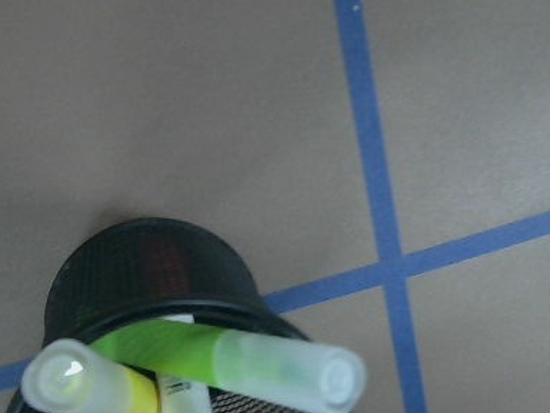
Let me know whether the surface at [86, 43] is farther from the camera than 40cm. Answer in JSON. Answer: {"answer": false}
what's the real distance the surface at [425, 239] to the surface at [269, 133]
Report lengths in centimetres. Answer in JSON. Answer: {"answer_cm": 7.8}
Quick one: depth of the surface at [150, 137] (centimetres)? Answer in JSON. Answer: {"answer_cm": 23.7}
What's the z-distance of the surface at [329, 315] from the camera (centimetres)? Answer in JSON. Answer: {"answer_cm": 26.9}
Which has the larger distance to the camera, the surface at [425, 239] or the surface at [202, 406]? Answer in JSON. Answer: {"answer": "surface at [425, 239]"}
